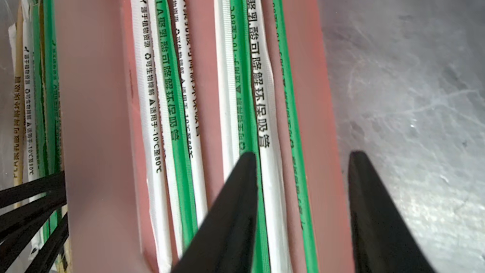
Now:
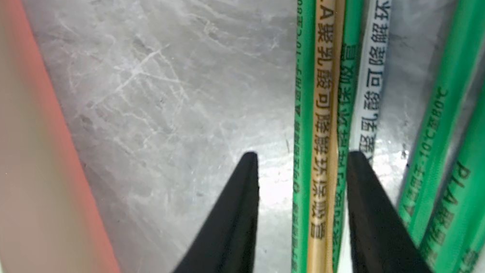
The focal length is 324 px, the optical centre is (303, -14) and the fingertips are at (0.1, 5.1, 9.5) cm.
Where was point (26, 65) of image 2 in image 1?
[309, 56]
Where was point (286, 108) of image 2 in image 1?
out of view
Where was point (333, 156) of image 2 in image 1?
out of view
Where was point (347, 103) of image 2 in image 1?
out of view
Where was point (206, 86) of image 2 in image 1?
out of view
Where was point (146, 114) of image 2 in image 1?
[438, 149]
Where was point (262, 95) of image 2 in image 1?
out of view
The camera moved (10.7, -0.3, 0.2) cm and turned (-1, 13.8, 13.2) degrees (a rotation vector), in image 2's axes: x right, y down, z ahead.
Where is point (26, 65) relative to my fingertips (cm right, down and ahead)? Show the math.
Same point in image 1: (309, 56)
Lens distortion: small
Without the rotation = (309, 56) rotated by (1, -13.8, -13.2) degrees = (246, 57)
Shift in x = 246 - 26 = 220 px
Pixels from centre = 246 - 303 = -57 px
Depth = (focal length * move right - pixels from centre * move ahead) / shift = (324 * 10.7 - (-57) * 0.2) / 220 = (3466.8 - (-11.4)) / 220 = 3478.2 / 220 = 15.8 cm
Right of the camera: about -13.6 cm
Down from the camera: about 3.6 cm
Offset = (right, down, depth) - fingertips = (-13.6, 3.6, 15.8) - (0.1, 5.1, 9.5) = (-13.7, -1.5, 6.3) cm
Is that point where the fingertips would close? no
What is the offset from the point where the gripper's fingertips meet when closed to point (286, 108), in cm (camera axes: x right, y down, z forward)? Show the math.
Same point in image 1: out of view, so can't triangulate
Estimated depth: about 12.9 cm
Right of the camera: about -0.7 cm
Down from the camera: about 4.5 cm
Offset = (right, down, depth) - fingertips = (-0.7, 4.5, 12.9) - (0.1, 5.1, 9.5) = (-0.8, -0.6, 3.4) cm
Is that point where the fingertips would close? no
